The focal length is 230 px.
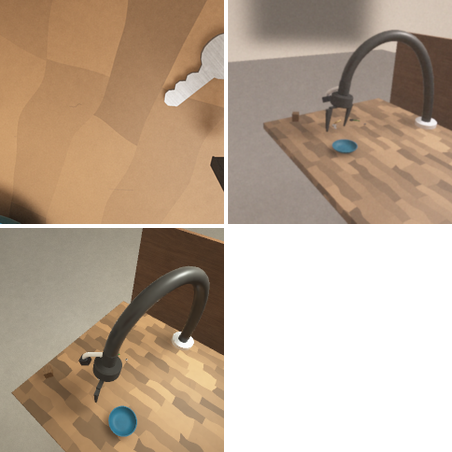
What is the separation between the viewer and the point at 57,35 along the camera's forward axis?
110 mm

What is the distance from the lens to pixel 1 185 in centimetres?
15.8

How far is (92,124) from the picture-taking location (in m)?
0.126

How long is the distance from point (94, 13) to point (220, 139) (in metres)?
0.087

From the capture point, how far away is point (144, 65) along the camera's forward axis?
0.107 metres

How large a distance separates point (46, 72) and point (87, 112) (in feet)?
0.095

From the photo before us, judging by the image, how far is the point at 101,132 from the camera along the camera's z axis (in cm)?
12.6

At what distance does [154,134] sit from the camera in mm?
120

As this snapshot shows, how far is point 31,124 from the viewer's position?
5.26 inches

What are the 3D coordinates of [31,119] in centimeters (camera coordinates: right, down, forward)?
(-4.6, 0.4, 13.2)

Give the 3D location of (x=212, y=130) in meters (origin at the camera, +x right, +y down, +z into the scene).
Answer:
(0.051, 0.009, 0.113)

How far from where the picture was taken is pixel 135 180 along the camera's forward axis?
0.442 ft

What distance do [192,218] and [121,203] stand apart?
0.044 metres

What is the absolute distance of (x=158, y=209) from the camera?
14.0cm

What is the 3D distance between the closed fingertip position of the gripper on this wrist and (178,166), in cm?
4.8

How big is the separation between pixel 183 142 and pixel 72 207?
0.087 meters

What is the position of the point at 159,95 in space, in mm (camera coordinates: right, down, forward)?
(24, -8, 112)

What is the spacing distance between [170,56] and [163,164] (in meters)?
0.060

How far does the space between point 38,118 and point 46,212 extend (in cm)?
7.1
